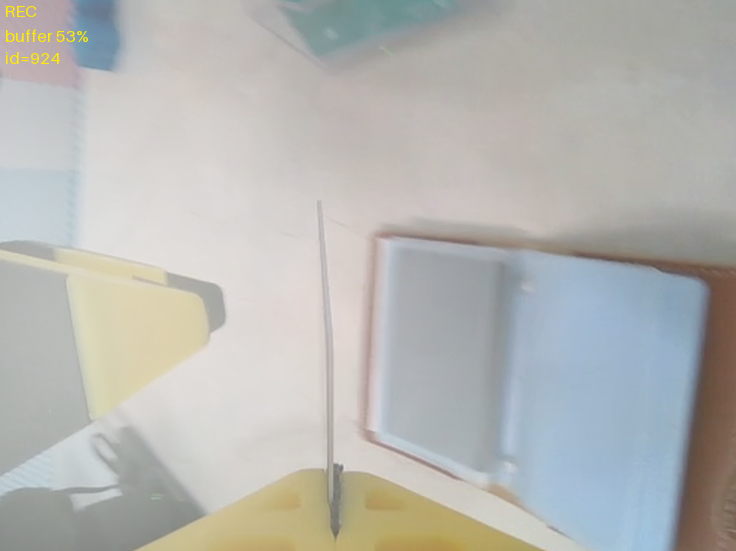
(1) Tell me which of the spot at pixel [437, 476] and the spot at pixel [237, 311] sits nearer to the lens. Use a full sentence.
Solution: Of the spot at pixel [437, 476] and the spot at pixel [237, 311], the lower depth value goes to the spot at pixel [437, 476].
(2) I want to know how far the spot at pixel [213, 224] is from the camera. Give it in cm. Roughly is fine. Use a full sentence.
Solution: The range from the camera to the spot at pixel [213, 224] is 39 centimeters.
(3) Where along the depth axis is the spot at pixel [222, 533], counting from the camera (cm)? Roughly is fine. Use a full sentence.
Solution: Seen from the camera, the spot at pixel [222, 533] lies at a depth of 7 centimeters.
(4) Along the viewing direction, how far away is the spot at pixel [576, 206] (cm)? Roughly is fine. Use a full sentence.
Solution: Looking through the camera, the spot at pixel [576, 206] is about 21 centimeters away.
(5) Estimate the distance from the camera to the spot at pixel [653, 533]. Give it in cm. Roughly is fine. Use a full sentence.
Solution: The distance between the lens and the spot at pixel [653, 533] is 18 centimeters.
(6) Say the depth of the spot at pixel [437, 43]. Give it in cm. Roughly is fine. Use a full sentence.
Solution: Along the camera's viewing axis, the spot at pixel [437, 43] is 25 centimeters out.
